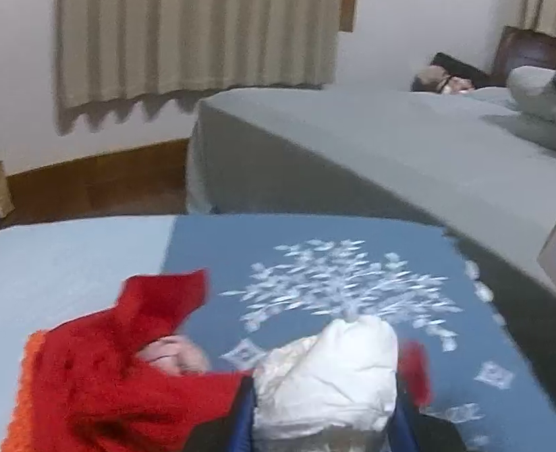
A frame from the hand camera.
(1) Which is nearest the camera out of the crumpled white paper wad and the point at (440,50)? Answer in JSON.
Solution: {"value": "crumpled white paper wad"}
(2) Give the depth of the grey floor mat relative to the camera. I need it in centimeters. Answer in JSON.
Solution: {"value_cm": null}
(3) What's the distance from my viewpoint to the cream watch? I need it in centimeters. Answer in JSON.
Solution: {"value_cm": null}
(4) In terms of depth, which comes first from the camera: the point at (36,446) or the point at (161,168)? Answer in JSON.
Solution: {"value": "point at (36,446)"}
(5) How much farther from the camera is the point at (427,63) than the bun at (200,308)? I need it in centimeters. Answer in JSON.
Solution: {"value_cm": null}
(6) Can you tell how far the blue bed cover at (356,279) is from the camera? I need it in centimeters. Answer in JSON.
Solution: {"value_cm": 38.8}
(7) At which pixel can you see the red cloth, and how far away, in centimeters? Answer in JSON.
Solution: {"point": [120, 380], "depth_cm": 22.0}
